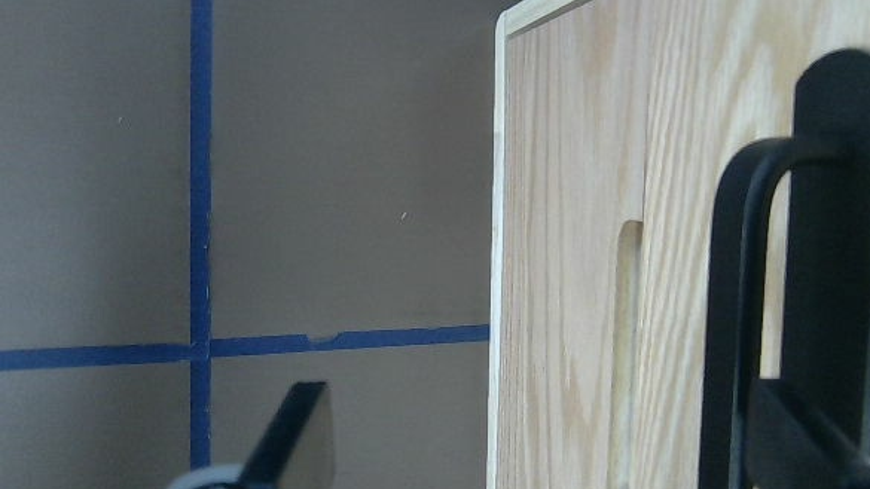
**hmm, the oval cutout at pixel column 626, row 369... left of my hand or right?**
Going by the photo, right.

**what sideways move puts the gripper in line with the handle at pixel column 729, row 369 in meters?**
My estimate is 0.043m to the right.

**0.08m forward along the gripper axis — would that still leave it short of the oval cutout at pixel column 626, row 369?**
Yes

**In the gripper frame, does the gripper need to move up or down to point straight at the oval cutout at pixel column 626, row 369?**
Shift down.

